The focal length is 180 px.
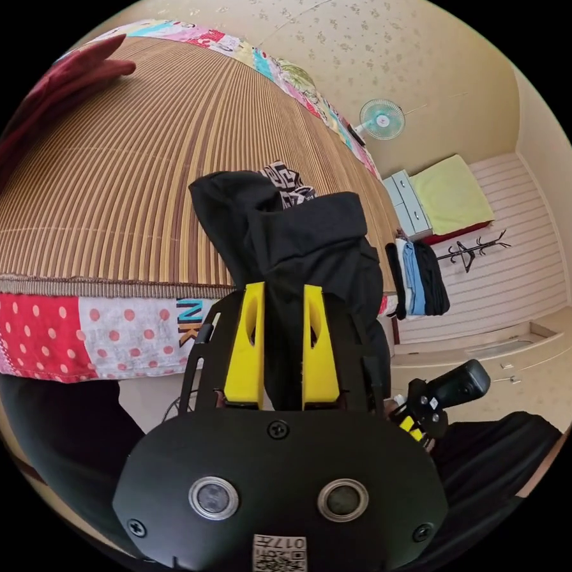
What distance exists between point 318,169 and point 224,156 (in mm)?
339

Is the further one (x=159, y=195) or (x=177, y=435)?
(x=159, y=195)

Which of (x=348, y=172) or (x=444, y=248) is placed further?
(x=444, y=248)

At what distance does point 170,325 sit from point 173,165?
197mm

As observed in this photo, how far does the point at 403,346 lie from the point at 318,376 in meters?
3.773

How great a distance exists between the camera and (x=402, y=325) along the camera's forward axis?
9.636 ft

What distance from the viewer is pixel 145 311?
13.5 centimetres

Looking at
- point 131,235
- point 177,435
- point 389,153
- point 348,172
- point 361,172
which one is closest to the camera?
point 177,435

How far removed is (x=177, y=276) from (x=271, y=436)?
0.536ft

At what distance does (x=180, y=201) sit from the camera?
175mm

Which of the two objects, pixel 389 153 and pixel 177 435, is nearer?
pixel 177 435

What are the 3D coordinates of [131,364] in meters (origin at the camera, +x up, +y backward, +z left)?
(-0.076, -0.128, 0.154)

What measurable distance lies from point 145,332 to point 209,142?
286 mm

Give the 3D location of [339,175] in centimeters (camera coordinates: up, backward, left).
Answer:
(42.2, -59.5, -20.2)

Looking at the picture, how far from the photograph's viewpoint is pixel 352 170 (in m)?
0.777

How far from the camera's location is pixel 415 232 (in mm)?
2071

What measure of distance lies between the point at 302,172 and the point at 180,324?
0.426m

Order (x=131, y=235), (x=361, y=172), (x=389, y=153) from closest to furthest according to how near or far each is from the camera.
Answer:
(x=131, y=235)
(x=361, y=172)
(x=389, y=153)

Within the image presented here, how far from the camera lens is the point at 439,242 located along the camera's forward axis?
2178 mm

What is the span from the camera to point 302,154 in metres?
0.437

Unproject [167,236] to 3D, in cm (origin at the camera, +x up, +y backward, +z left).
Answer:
(5.1, -15.8, 12.2)

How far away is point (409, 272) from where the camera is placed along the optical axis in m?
0.740

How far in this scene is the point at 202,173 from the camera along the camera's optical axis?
20.1 cm
